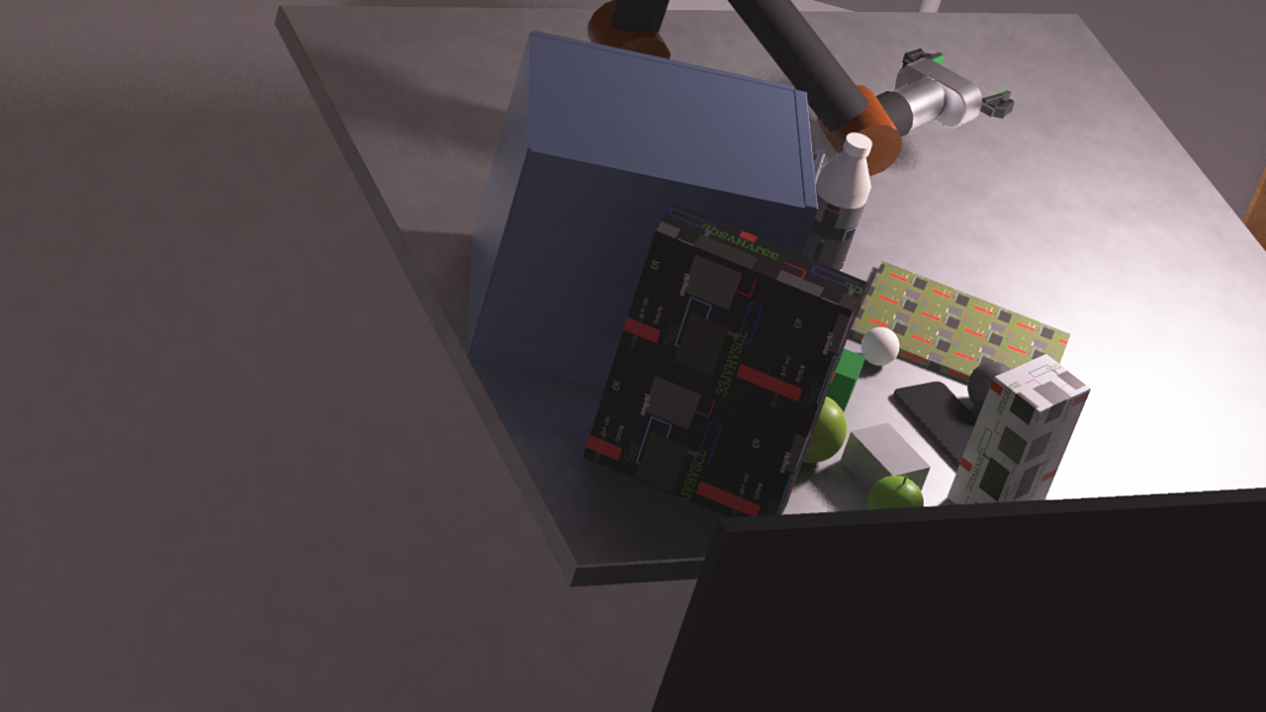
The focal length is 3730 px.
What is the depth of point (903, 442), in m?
4.004
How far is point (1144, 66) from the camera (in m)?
6.447
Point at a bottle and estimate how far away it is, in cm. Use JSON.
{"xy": [840, 203], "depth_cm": 421.4}
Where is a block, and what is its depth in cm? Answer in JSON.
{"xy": [882, 456], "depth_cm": 397.4}
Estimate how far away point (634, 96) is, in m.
3.969
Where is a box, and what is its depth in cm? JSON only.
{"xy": [1020, 434], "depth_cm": 391.5}
